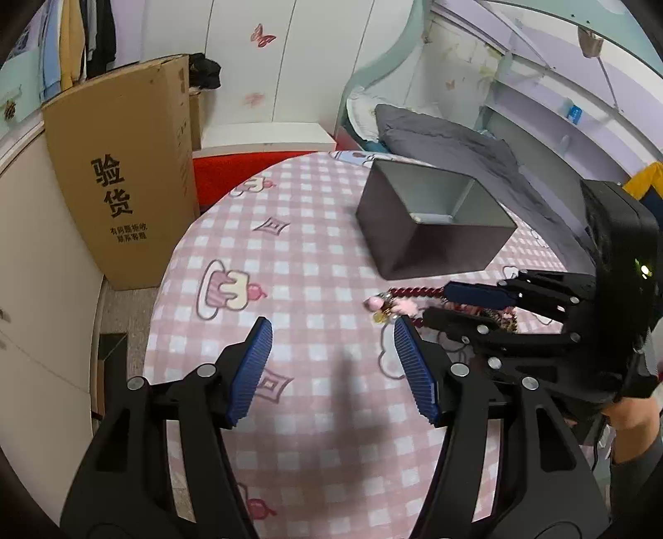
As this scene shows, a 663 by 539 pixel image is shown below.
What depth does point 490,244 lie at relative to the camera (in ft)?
0.717

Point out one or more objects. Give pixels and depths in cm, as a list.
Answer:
- grey pillow [452,137]: 119.7 cm
- tall cardboard box [120,174]: 51.7 cm

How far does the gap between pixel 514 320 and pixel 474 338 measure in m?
0.119

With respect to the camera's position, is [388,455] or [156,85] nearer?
[388,455]

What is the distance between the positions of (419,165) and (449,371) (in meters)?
0.220

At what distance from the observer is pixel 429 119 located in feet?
3.891

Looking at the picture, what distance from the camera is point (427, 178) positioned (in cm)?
25.7

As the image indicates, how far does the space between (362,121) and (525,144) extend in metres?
1.209

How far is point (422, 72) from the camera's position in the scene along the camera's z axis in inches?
47.72

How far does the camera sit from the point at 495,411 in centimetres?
5.8

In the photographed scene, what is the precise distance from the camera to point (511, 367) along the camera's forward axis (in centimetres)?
9.9

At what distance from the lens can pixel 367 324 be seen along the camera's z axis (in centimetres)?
18.4

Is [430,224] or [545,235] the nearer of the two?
[430,224]

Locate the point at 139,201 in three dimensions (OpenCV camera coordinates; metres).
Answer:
(-0.588, -0.164, 0.605)

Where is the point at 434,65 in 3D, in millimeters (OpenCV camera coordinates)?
(626, -1183, 1178)

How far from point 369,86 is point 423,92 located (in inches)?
15.45

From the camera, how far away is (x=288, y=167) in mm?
311

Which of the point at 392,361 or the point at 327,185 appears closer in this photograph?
the point at 392,361
